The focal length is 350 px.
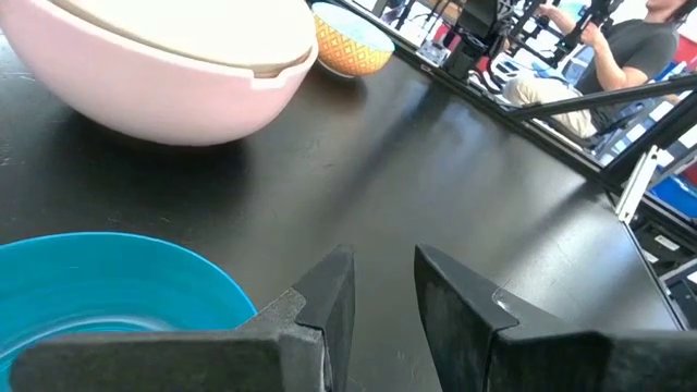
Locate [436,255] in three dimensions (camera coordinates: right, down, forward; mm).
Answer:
(23, 15, 97)

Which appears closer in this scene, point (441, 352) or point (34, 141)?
point (441, 352)

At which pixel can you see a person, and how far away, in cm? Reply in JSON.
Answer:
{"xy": [621, 54], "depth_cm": 171.0}

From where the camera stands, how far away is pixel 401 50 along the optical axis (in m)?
0.71

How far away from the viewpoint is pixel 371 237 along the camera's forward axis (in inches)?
11.46

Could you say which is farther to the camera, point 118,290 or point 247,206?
point 247,206

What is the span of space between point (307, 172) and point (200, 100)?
12.9 centimetres

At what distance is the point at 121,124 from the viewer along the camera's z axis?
0.21 meters

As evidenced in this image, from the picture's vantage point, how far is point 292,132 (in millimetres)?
349

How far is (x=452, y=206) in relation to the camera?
38.5 centimetres

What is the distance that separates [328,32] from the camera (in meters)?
0.44

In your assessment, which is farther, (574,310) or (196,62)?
(574,310)

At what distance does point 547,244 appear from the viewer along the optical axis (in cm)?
42.2

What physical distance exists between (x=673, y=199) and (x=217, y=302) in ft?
13.46

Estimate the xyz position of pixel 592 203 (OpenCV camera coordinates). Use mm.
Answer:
(419, 5, 608)

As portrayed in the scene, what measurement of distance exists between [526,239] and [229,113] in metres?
0.35

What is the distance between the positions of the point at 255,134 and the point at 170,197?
111 mm

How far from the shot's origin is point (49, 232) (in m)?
0.18
